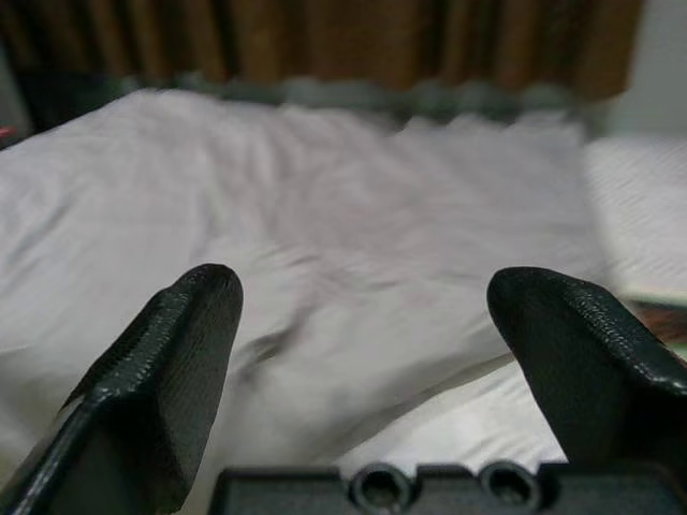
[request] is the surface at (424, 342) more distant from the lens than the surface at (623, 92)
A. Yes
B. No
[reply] B. No
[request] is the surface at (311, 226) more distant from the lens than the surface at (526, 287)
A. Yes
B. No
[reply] A. Yes
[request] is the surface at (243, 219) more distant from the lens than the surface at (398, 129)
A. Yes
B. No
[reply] B. No
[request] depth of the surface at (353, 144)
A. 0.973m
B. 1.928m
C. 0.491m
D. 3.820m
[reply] A. 0.973m
